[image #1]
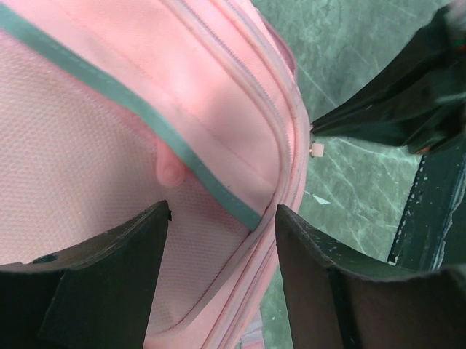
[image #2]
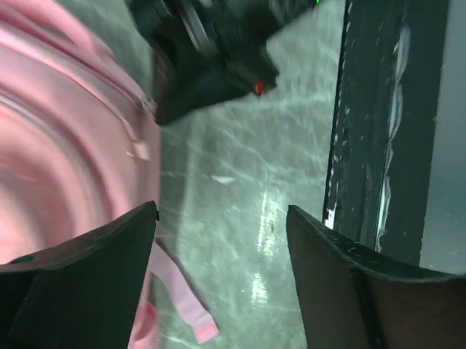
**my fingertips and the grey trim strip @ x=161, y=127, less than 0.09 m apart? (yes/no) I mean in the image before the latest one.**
yes

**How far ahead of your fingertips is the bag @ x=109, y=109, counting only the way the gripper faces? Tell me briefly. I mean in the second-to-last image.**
0.024 m forward.

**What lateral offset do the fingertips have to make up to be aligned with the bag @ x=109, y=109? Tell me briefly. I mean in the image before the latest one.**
Roughly 0.050 m left for the bag @ x=109, y=109.

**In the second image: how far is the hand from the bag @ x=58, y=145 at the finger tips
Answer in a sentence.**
I'd put it at 0.100 m.

